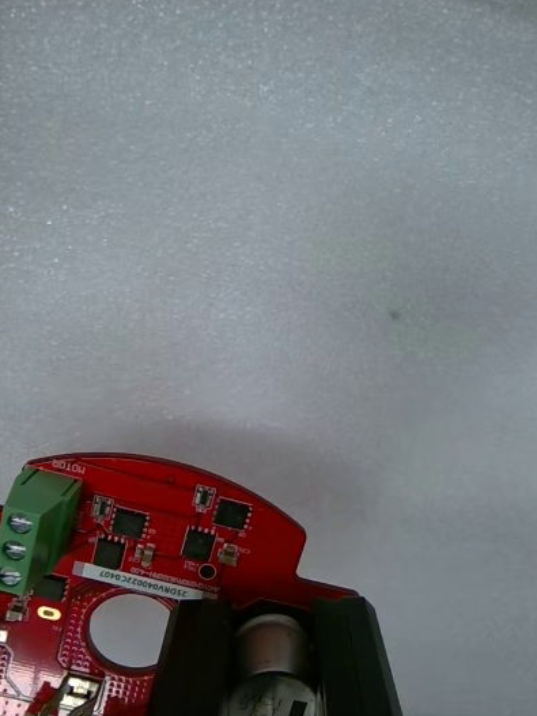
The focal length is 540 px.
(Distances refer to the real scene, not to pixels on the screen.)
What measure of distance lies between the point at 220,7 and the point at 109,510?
10.4 cm

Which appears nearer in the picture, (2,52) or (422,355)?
(2,52)

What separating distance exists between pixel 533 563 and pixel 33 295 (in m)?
0.158

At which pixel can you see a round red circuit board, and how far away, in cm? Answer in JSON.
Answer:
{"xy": [165, 540], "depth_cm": 10.7}

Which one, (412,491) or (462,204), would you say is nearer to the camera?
(462,204)

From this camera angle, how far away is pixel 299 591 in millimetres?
107

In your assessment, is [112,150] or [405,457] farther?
[405,457]

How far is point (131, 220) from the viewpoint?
12.1cm

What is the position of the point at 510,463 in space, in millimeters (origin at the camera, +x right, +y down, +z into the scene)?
(67, 29, 146)

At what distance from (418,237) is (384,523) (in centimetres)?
7.9

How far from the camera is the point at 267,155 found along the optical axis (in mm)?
118

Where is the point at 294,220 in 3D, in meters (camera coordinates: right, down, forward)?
(0.006, -0.031, 0.122)

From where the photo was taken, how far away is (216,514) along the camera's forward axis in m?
0.106

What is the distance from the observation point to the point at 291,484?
144mm

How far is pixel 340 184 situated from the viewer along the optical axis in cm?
12.0

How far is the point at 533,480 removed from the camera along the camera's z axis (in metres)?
0.148

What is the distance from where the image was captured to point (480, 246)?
12.6 centimetres
